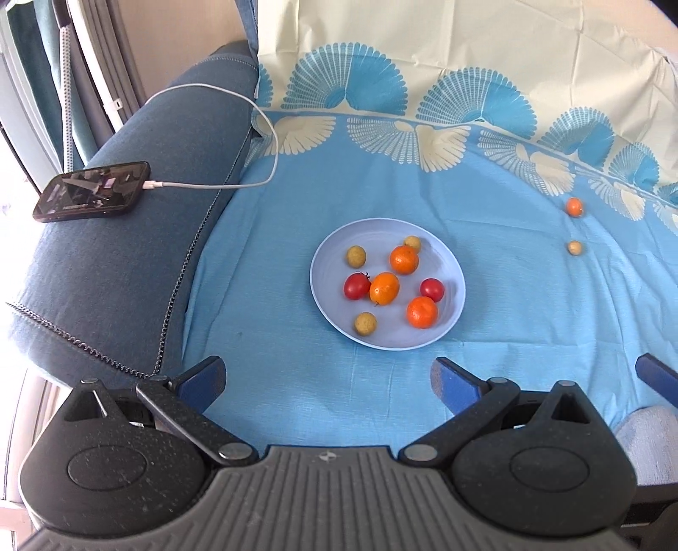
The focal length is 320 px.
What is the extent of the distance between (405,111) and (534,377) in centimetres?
54.6

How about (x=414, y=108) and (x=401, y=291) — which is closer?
(x=401, y=291)

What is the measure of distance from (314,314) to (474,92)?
56.1cm

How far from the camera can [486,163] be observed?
0.525 metres

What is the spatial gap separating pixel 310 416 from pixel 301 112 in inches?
22.17

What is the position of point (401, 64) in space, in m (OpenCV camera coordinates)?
(0.140, -0.437, 0.508)

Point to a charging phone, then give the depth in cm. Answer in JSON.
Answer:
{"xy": [92, 197], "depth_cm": 25.6}

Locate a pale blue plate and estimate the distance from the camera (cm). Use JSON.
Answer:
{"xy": [449, 271], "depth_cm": 38.9}

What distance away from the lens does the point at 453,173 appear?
52.0 centimetres

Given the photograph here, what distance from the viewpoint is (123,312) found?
0.253m

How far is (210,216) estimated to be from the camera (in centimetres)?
42.5

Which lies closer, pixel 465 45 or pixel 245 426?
pixel 245 426

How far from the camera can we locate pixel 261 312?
0.372 metres

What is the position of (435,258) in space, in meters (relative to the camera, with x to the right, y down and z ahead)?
(0.139, -0.034, 0.405)

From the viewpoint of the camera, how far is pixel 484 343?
0.346m

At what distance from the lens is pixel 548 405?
0.235 feet

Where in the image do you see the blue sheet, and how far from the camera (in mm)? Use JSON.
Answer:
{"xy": [276, 382], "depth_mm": 327}

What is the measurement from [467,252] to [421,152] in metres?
0.228

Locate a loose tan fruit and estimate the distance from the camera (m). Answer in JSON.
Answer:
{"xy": [574, 247], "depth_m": 0.419}

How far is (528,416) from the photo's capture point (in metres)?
0.080

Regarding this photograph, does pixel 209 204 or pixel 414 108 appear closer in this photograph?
pixel 209 204
